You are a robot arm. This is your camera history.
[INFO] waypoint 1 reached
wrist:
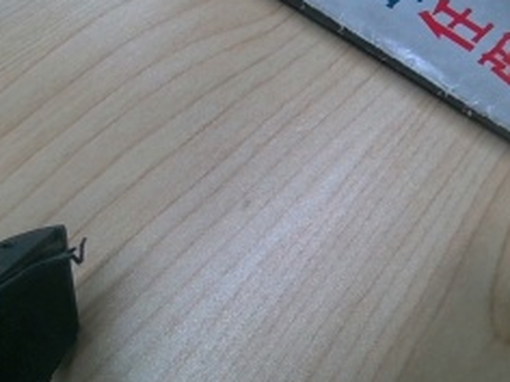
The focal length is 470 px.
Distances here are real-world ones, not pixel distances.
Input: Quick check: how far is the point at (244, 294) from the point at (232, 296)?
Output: Approximately 3 millimetres.
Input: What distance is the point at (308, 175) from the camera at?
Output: 112 millimetres, roughly.
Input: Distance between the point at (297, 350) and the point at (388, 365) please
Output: Looks like 18 millimetres.
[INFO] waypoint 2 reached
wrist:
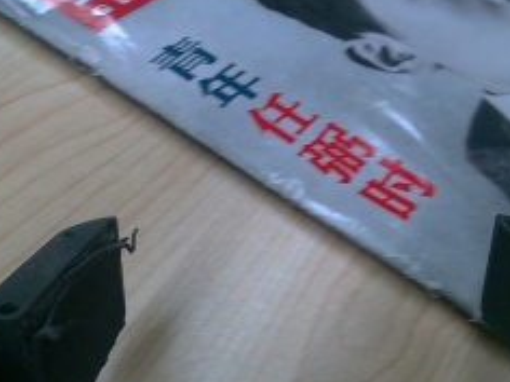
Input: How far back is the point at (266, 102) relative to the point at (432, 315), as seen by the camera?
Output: 32 millimetres behind.
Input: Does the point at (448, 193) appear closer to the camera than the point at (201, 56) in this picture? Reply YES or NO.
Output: YES
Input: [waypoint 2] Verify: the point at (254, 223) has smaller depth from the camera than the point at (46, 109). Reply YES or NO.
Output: YES
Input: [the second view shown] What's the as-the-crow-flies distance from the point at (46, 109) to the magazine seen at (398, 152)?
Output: Roughly 110 millimetres in a straight line.
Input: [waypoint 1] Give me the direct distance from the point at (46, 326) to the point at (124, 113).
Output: The distance is about 63 millimetres.
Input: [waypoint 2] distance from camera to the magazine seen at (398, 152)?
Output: I'd estimate 136 millimetres.
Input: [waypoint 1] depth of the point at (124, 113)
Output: The depth is 121 millimetres.
